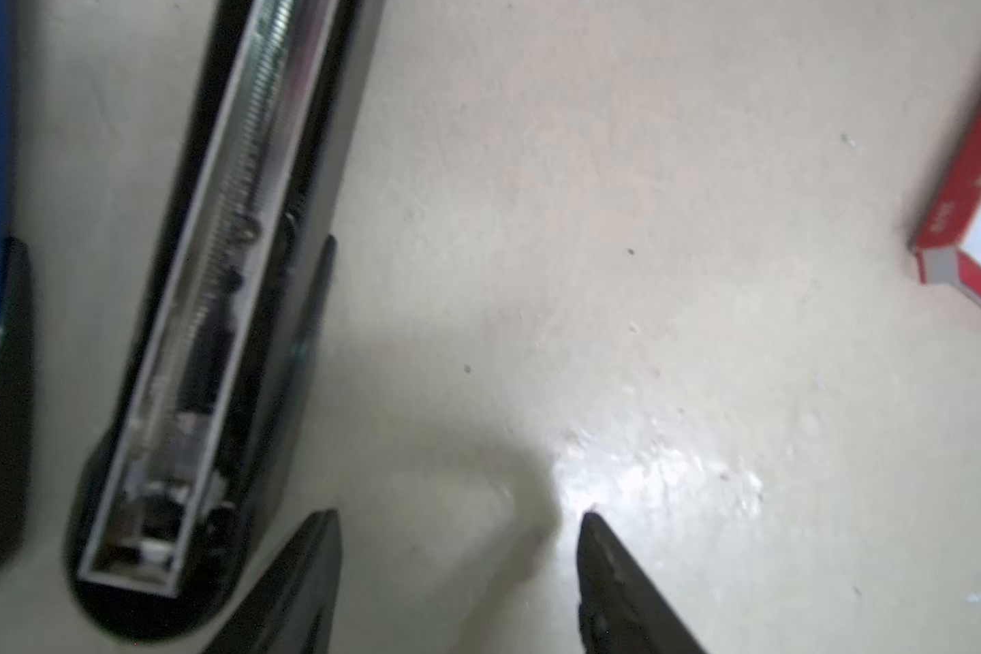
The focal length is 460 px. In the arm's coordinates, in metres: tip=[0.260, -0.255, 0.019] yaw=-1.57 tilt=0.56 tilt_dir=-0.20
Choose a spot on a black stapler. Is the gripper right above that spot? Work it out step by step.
Black stapler: at (251, 221)
Going straight down, the gripper lands at: (445, 526)
Offset right in the picture ~ -0.035 m
Offset up in the picture ~ 0.057 m
Picture right, in the arm's axes = (cos(yaw), sin(yaw)) = (cos(-1.57), sin(-1.57)) = (0.001, -1.000)
Picture up, in the arm's axes = (-sin(yaw), cos(yaw)) = (1.000, 0.001)
Move = offset right * picture right + offset up * picture up = -0.035 * (0.001, -1.000) + 0.057 * (1.000, 0.001) = (0.057, 0.035) m
New position = tip + move = (0.260, -0.255) + (0.057, 0.035) = (0.317, -0.220) m
Distance to move = sqrt(0.057**2 + 0.035**2) = 0.067 m
Lined up (within 0.02 m)? 0.067 >= 0.02, so no
